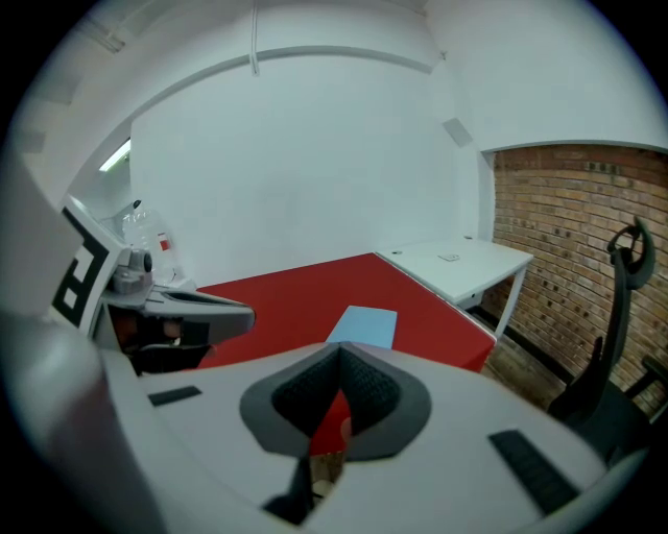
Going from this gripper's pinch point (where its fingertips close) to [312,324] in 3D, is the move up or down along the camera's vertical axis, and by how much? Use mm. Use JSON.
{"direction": "down", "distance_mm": 124}

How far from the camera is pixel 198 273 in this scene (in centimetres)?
81.6

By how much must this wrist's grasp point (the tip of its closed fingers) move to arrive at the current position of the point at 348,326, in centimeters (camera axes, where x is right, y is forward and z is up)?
(3.6, 30.7, -11.5)

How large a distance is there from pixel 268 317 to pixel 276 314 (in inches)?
1.08

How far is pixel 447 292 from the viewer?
47.6cm

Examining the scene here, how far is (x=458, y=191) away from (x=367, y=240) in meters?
0.854

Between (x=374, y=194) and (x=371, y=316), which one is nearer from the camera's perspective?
(x=371, y=316)

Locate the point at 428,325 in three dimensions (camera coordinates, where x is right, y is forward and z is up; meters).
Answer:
(0.242, 0.372, -0.161)

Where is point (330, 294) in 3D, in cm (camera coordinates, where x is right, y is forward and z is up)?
(-2.8, 60.0, -11.1)

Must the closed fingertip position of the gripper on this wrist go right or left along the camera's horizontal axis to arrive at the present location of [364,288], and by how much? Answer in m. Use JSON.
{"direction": "right", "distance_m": 0.113}

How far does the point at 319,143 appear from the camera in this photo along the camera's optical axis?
73.7 cm

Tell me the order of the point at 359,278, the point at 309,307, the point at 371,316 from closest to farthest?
the point at 371,316 < the point at 309,307 < the point at 359,278

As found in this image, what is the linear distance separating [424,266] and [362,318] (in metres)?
0.449

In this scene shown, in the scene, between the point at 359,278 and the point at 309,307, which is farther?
the point at 359,278

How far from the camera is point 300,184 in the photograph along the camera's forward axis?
0.790m

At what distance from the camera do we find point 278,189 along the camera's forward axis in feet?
2.548

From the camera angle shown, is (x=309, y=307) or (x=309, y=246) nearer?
(x=309, y=307)

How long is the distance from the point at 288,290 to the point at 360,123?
100.8 cm

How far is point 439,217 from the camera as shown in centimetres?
100.6

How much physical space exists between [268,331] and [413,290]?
0.509 m

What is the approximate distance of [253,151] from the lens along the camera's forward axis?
684 mm

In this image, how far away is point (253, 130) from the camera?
64.3cm

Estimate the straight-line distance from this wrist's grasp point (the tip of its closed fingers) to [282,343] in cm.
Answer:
35.8

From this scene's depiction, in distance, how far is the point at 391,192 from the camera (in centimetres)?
89.3

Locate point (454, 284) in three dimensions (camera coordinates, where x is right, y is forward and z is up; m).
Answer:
(0.441, 0.513, -0.070)

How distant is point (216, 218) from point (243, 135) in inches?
19.46

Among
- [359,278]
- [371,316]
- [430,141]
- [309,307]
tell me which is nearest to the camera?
[371,316]
